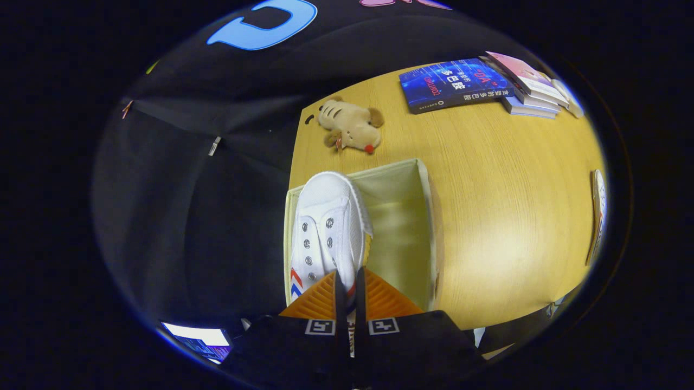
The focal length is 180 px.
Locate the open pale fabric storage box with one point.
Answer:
(426, 217)

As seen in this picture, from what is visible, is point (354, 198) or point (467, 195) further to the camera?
point (467, 195)

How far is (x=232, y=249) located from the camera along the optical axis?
2.133ft

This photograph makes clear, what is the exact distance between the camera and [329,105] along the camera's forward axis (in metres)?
0.423

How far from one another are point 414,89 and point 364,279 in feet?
1.454

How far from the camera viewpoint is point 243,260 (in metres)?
0.678

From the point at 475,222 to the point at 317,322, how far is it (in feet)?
0.952

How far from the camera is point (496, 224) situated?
0.222 meters

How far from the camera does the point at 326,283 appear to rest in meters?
0.117

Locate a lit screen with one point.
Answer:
(198, 339)

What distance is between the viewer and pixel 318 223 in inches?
6.19

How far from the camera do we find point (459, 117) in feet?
0.952

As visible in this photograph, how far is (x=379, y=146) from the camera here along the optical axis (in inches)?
15.20

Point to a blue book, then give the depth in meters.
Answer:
(452, 84), 0.255 meters

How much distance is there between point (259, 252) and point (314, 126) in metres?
0.687

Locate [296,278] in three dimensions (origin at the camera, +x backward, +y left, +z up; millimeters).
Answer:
(-152, 54, -86)

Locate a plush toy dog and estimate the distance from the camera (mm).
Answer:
[350, 125], 366 mm

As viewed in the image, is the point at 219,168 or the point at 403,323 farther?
the point at 219,168

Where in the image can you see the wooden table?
[515, 217]

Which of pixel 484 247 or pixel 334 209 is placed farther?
pixel 484 247

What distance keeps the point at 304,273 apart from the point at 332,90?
2.479 feet

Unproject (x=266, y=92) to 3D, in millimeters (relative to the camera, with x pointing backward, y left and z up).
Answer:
(-549, 361, 528)

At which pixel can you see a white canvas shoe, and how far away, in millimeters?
[325, 222], 153 millimeters
